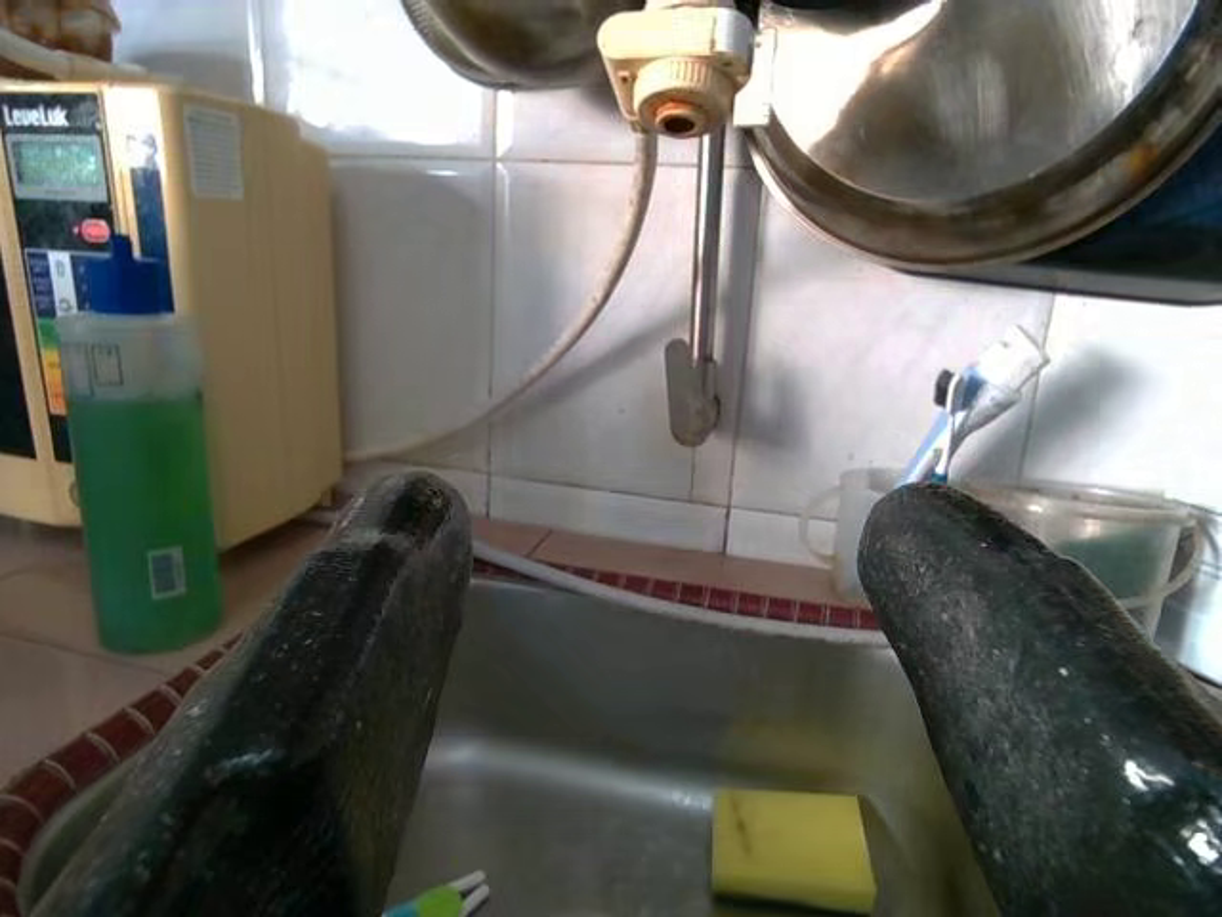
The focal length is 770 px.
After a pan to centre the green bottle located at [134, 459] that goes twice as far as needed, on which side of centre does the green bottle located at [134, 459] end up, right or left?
Right.
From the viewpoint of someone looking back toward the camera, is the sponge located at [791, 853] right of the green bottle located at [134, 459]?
No.
